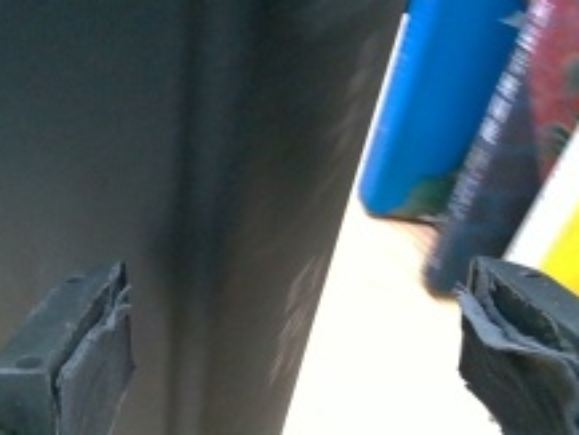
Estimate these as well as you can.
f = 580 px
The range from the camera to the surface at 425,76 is 30.0 centimetres.
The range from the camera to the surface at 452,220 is 28.3 centimetres.
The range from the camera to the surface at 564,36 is 23.2 centimetres.
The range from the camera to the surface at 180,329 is 9.2 centimetres.
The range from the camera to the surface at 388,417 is 24.0 centimetres.
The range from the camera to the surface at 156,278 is 9.0 centimetres.
